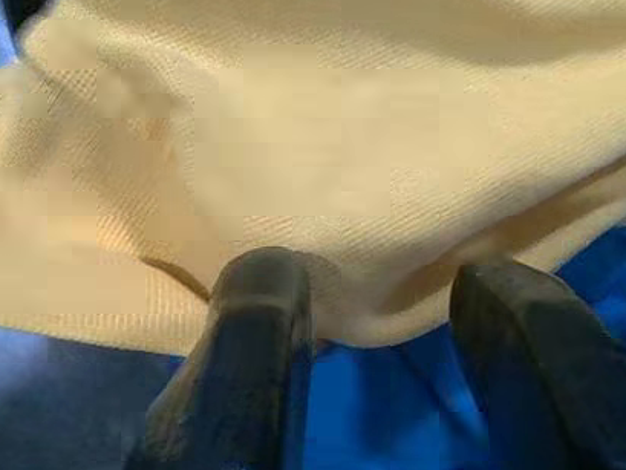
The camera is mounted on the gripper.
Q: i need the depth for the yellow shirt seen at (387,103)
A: roughly 11.2 cm
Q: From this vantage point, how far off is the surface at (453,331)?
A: roughly 9.5 cm
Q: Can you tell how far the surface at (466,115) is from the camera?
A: roughly 10.9 cm
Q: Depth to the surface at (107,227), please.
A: roughly 12.4 cm
